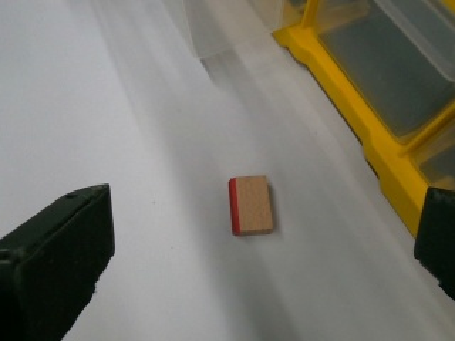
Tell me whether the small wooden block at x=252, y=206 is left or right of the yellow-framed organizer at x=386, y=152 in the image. left
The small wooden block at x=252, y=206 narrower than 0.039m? yes
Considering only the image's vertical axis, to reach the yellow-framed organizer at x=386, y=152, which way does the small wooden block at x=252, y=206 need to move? up
